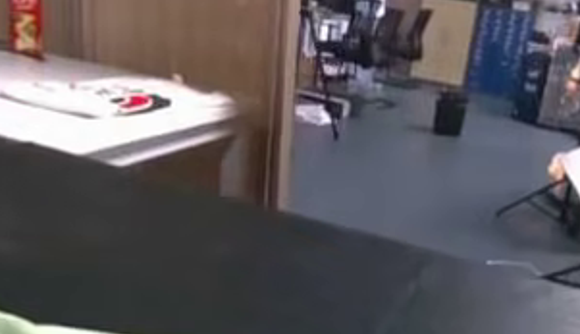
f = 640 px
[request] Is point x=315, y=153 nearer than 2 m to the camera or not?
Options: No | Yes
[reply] No
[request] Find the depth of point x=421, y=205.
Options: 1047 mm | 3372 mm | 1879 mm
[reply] 3372 mm
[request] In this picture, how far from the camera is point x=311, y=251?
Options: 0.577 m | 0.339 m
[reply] 0.577 m
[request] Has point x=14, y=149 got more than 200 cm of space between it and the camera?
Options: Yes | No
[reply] No
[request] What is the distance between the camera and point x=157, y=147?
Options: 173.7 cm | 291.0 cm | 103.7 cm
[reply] 103.7 cm
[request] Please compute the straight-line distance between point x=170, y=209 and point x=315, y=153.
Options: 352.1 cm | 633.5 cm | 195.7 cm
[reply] 352.1 cm
